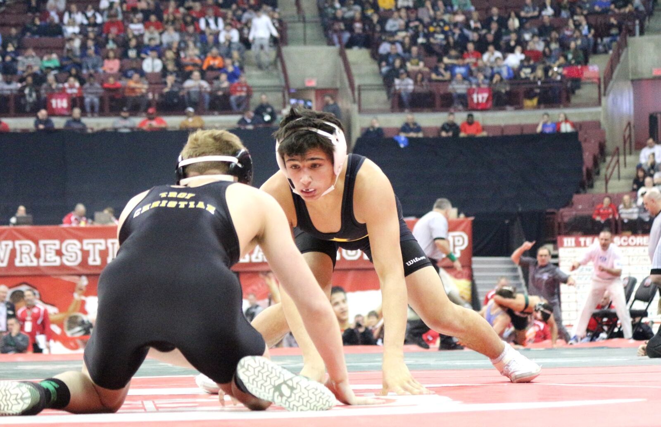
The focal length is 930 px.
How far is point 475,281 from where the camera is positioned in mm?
13875

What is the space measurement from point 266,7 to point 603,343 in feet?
48.1

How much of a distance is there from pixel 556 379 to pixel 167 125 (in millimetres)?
15030

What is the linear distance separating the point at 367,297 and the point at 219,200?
984 cm

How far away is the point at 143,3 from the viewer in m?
23.0

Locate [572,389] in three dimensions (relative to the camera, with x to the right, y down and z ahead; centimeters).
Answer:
(98, 72, 379)

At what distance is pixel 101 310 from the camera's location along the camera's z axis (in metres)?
2.80

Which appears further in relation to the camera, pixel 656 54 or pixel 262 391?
pixel 656 54

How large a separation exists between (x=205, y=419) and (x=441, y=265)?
10.4 meters

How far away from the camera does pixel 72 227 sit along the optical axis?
12891 mm

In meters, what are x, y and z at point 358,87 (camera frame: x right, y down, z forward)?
(0.63, -2.83, 20.86)

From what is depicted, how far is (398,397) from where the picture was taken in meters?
3.46

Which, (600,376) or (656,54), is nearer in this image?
(600,376)

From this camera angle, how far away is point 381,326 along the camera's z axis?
39.9 feet

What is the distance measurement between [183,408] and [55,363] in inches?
229

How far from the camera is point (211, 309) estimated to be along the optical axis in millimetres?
2748

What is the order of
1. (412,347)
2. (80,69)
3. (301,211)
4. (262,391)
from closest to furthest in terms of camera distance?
1. (262,391)
2. (301,211)
3. (412,347)
4. (80,69)

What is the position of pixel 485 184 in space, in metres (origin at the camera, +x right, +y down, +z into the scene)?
(2.96, -0.56, 17.77)

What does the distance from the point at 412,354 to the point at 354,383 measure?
4675mm

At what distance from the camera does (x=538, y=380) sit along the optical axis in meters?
4.67

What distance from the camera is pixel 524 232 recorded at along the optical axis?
1636cm

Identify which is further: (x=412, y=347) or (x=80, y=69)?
(x=80, y=69)

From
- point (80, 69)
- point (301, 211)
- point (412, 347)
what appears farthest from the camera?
point (80, 69)
